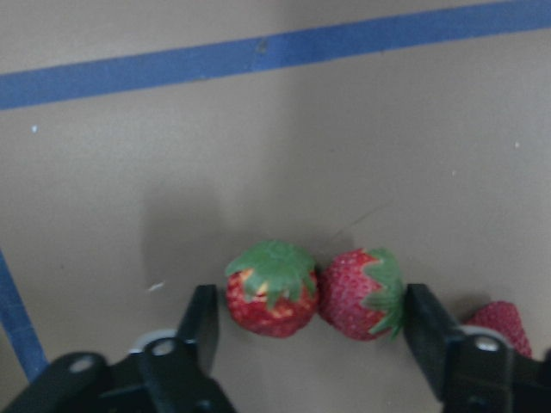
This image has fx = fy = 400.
From the viewpoint of this photo, the point at (27, 227) is 132mm away.
The depth of the point at (315, 257) is 152mm.
Of the point at (389, 32) and the point at (294, 350), the one farther from the camera is the point at (294, 350).
Along the camera's viewing axis, the point at (120, 42) is 118mm out.
The point at (219, 208) appears at a camera distance of 140mm.
Along the camera's viewing axis, the point at (374, 301) is 127mm out.
